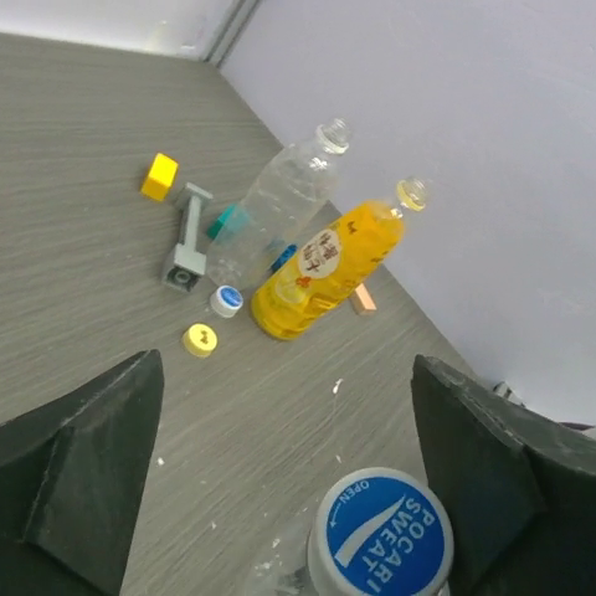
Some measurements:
In a mirror-image copy of the picture, is the white-and-blue cap at (380, 540) farther left than the yellow cap at (200, 338)? yes
From the camera, which is not to the right of the other, the yellow cap at (200, 338) or the white-and-blue cap at (380, 540)? the yellow cap
Suppose someone stood far beyond both objects, looking straight back toward the camera. Which would be farther from them, the white-and-blue cap at (380, 540) or the yellow cap at (200, 338)? the white-and-blue cap
Applying a synthetic depth-of-field filter focused right near the lens, which would lose more detail, the yellow bottle at (332, 263) or the white-and-blue cap at (380, 540)? the yellow bottle
